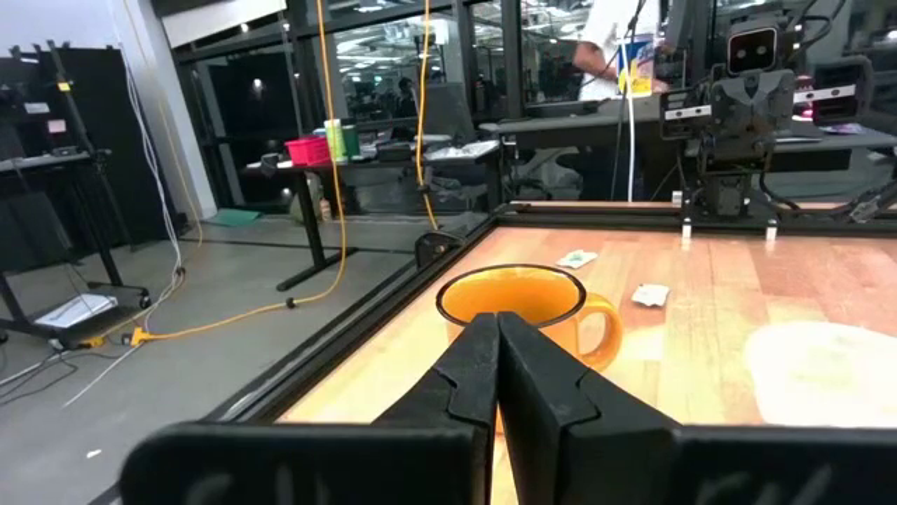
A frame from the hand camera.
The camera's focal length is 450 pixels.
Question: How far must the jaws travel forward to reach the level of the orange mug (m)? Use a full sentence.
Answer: Depth-wise, along the approach, the orange mug lies in front of the fingers by 0.255 m.

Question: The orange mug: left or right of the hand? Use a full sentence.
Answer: With respect to the fingers, the orange mug is located on the right.

